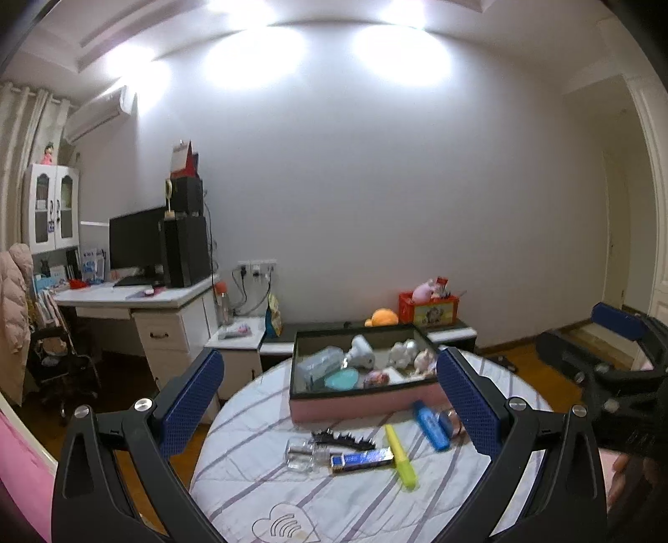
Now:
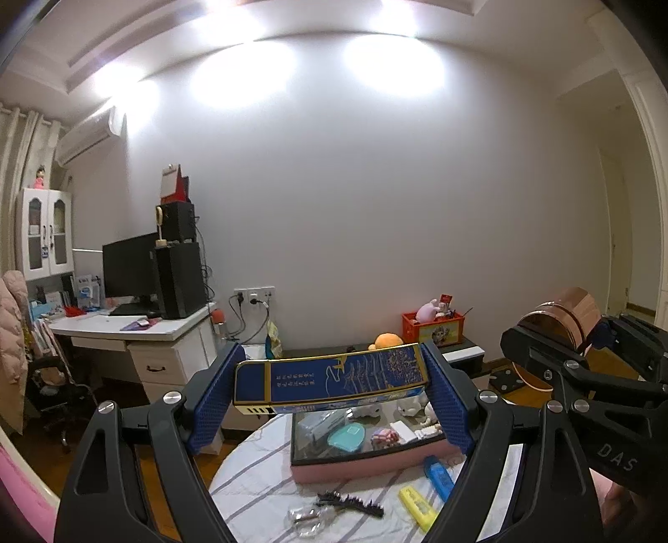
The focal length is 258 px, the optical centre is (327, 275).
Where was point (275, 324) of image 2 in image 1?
[276, 297]
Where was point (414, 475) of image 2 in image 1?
[403, 417]
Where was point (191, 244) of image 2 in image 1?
[198, 218]
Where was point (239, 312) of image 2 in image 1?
[242, 284]
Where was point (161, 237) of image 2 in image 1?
[170, 209]
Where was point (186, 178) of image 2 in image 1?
[196, 155]
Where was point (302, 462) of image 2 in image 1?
[300, 396]
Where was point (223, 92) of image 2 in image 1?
[234, 74]
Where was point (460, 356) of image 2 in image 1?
[453, 336]
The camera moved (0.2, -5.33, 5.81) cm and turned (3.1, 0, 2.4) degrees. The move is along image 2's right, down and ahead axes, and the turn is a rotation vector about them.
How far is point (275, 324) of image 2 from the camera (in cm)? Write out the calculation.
Same point in image 1: (276, 297)
Lens distortion: small
Corrected for the turn = (276, 297) rotated by (-3.1, 0, -2.4) degrees = (277, 313)
Disparity in y = 313 − 324 = -11 px
Pixels from centre = 313 − 275 = 38 px
Depth = (focal length × move down − pixels from centre × move ahead) / disparity = (258 × (-5.33) − 38 × 5.81) / (-11) = (-1375.14 − 220.78) / (-11) = -1595.92 / (-11) = 145.1 cm
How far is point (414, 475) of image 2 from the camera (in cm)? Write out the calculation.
Same point in image 1: (403, 417)
Lens distortion: too large to triangulate
Depth by eye ≈ 27.4 cm
